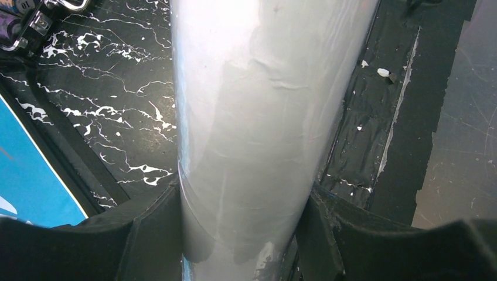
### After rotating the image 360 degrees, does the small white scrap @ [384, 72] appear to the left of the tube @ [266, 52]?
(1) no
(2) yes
1

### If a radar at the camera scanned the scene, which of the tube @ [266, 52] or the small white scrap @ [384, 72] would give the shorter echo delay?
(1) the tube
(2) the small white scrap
1

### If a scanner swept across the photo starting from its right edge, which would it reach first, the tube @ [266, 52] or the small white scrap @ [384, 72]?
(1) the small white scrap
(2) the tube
1

